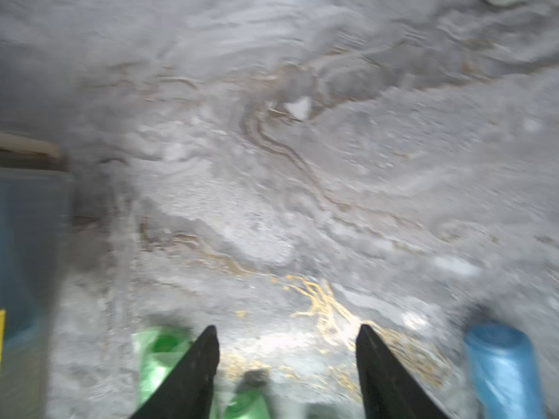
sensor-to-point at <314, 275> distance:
9 in
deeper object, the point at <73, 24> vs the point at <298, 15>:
the point at <73, 24>
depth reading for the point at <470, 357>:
7 in
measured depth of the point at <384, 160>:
8 in
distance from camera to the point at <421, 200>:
8 in
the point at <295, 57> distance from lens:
8 in
